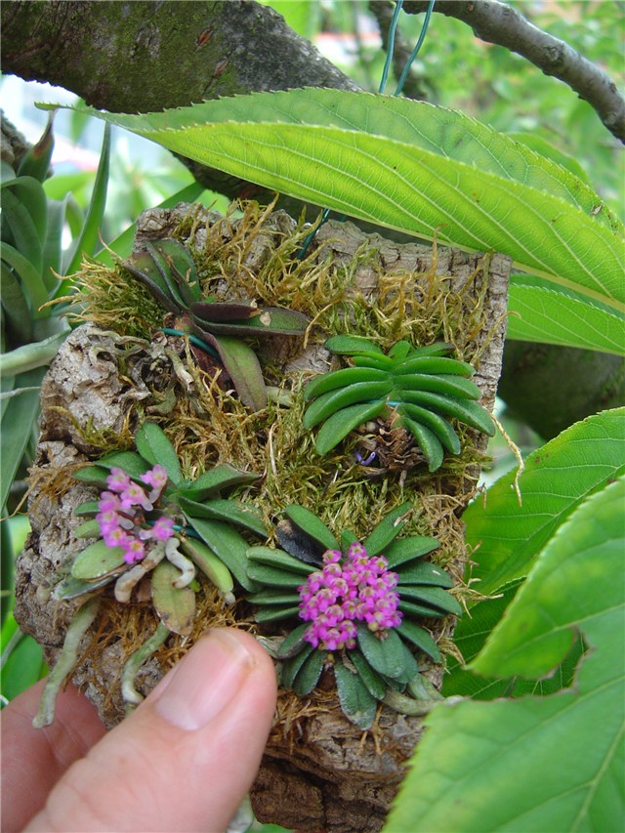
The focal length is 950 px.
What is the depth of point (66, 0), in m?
0.18
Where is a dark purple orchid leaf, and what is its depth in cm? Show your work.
Position in the image: (258, 322)
Edges: (197, 320), (308, 324)
Span in pixels = √((308 - 197)² + (324 - 320)²) = 111 px
Real span ≈ 1.8 cm
Distance from the camera = focal length · real span / span in pixels = 950 · 1.8 / 111 = 15.4 cm
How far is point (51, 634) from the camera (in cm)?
15.2
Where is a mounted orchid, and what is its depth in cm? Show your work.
Position in the image: (354, 610)
Edges: (283, 522), (430, 704)
Span in pixels = √((430 - 283)² + (704 - 522)²) = 234 px
Real span ≈ 3.5 cm
Distance from the camera = focal length · real span / span in pixels = 950 · 3.5 / 234 = 14.2 cm
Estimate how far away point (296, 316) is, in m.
0.16
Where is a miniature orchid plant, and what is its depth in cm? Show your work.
Position in the image: (152, 545)
Edges: (47, 724), (217, 466)
Span in pixels = √((217 - 47)² + (724 - 466)²) = 309 px
Real span ≈ 4.7 cm
Distance from the camera = focal length · real span / span in pixels = 950 · 4.7 / 309 = 14.4 cm
